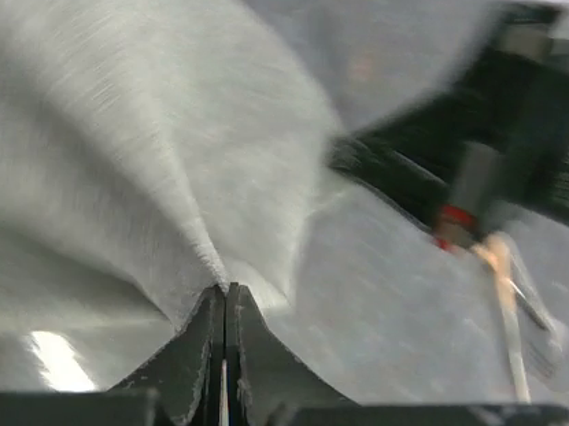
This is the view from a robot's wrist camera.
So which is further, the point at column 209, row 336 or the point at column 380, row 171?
The point at column 380, row 171.

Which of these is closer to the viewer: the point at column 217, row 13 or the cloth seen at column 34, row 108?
The cloth seen at column 34, row 108.

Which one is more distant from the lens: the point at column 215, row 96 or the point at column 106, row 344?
The point at column 215, row 96.

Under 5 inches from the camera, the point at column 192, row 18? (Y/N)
N.

